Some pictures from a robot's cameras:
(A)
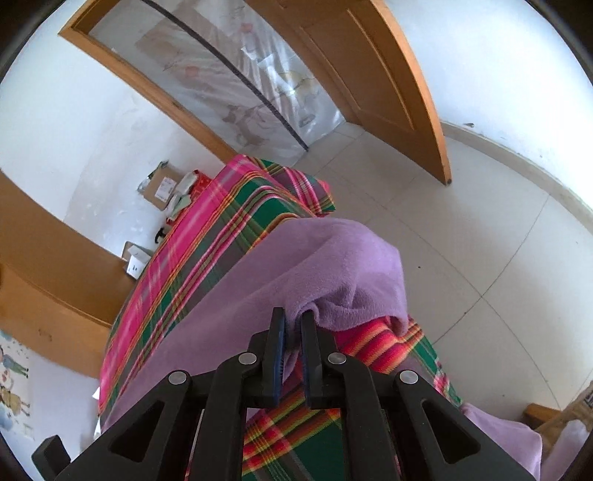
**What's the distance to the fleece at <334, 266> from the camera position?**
5.1 inches

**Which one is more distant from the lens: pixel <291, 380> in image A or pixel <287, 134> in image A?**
pixel <287, 134> in image A

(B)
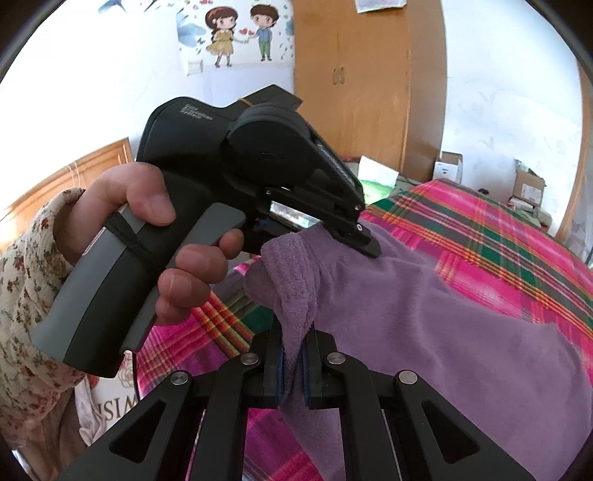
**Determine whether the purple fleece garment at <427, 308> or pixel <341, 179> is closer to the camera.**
pixel <341, 179>

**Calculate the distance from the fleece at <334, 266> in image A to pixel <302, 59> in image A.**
64.8 inches

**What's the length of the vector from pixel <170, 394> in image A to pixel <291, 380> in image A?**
3.4 inches

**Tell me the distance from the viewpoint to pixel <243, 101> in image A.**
49.1 inches

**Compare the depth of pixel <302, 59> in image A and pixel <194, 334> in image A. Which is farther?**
pixel <302, 59> in image A

